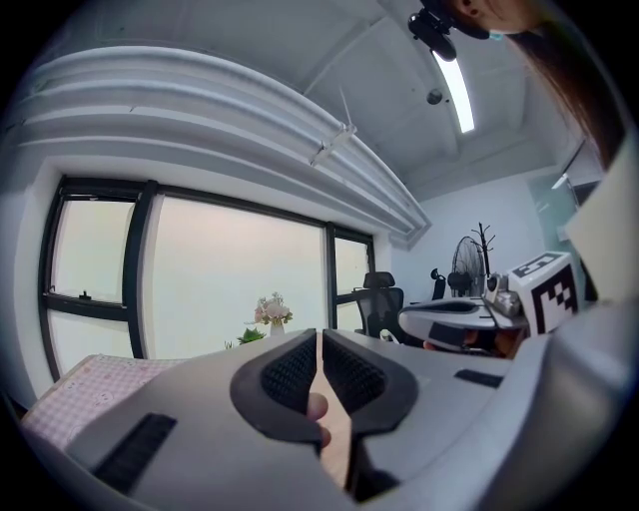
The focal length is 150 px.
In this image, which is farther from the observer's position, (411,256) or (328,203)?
(411,256)

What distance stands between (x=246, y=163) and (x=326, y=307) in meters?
1.54

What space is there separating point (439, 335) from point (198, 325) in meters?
1.33

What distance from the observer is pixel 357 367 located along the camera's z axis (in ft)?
0.22

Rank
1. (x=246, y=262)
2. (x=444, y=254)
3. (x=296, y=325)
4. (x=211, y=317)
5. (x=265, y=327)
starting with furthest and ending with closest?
1. (x=444, y=254)
2. (x=296, y=325)
3. (x=246, y=262)
4. (x=211, y=317)
5. (x=265, y=327)

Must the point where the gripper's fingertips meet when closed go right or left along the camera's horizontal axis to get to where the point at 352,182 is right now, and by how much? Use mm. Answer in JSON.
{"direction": "right", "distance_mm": 307}

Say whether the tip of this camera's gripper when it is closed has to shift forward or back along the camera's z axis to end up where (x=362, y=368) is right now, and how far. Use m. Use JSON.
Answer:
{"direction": "back", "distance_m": 0.045}

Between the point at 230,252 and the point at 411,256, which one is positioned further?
the point at 411,256

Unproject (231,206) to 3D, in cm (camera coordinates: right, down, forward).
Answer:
(-73.8, -41.2, 111.9)

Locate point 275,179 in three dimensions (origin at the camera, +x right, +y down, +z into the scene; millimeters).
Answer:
(-342, -587, 1060)

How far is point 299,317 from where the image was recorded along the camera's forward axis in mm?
1413

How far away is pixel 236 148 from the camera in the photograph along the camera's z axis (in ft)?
2.79

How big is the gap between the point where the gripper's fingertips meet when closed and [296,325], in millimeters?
1433

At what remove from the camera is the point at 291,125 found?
759mm

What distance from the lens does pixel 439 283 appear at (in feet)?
6.58

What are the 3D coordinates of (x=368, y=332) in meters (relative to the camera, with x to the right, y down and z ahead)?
(0.497, 0.784, 1.386)

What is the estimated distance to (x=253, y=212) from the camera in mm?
1256

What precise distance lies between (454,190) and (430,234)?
998 millimetres

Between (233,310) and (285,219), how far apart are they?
0.96 m

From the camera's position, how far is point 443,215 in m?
2.32

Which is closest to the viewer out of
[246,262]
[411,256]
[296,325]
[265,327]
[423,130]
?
[265,327]

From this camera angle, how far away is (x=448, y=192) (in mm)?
2244

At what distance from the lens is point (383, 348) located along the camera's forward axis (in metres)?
0.07

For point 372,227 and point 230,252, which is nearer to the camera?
point 230,252

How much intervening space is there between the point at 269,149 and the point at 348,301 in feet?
5.86

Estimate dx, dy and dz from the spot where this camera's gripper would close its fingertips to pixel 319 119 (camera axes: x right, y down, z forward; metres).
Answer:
(-0.006, -0.843, 0.586)

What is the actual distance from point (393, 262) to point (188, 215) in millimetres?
2592
